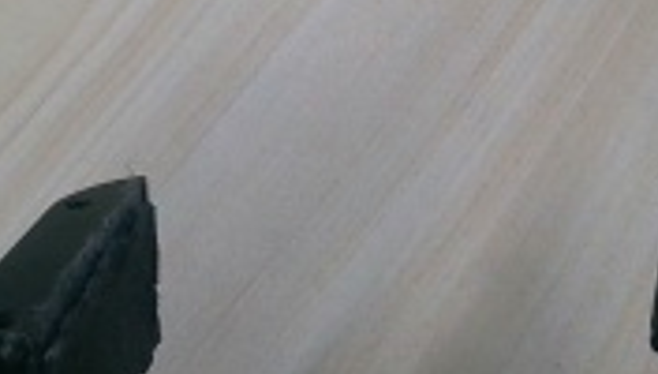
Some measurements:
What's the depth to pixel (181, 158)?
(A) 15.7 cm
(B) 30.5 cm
A
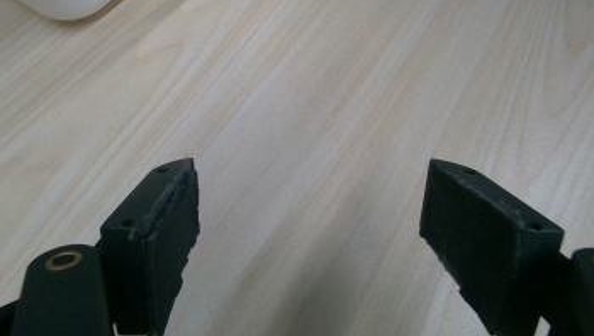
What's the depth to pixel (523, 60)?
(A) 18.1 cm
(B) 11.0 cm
A
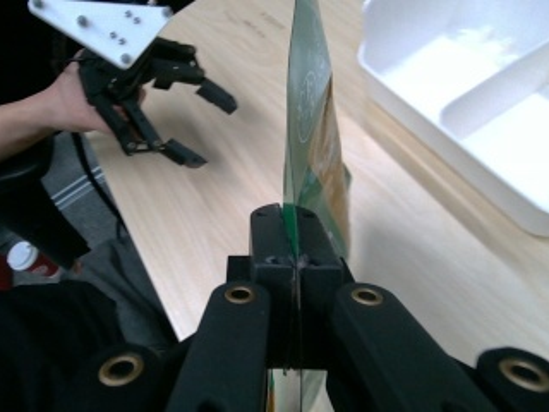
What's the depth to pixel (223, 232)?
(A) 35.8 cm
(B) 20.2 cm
A
